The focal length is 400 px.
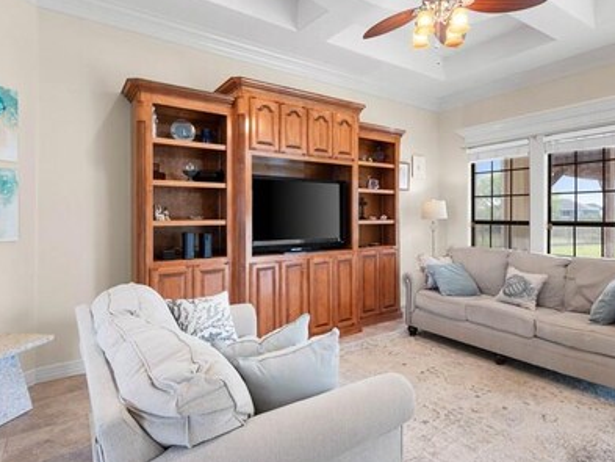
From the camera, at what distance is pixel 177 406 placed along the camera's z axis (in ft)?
3.71

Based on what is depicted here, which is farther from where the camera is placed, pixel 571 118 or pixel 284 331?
pixel 571 118

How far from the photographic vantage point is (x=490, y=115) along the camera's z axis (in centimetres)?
487

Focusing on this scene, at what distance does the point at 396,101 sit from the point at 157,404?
16.3ft

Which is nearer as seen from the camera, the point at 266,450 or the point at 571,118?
the point at 266,450

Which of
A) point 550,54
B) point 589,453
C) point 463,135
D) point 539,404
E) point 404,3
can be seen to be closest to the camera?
point 589,453

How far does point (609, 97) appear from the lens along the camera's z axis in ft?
11.8

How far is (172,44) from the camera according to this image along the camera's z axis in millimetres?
3801

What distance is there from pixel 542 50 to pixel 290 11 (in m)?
2.53

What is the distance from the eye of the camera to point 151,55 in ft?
12.2

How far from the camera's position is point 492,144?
490 centimetres

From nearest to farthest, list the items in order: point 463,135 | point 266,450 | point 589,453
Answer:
point 266,450 < point 589,453 < point 463,135

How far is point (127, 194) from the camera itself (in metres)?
3.66

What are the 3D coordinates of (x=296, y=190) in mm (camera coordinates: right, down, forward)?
(-74, -421, 4127)

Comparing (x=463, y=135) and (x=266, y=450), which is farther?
(x=463, y=135)

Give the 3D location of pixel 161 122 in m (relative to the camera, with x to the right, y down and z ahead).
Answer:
(-1.25, -0.97, 3.76)

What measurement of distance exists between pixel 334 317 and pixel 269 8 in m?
3.02

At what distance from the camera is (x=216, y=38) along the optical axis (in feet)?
12.8

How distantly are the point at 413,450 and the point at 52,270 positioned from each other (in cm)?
296

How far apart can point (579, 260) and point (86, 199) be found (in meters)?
4.24

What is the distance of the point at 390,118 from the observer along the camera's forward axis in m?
5.25

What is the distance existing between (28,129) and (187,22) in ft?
5.05

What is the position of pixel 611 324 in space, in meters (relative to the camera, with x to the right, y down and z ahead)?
(2.28, 0.70, 2.72)
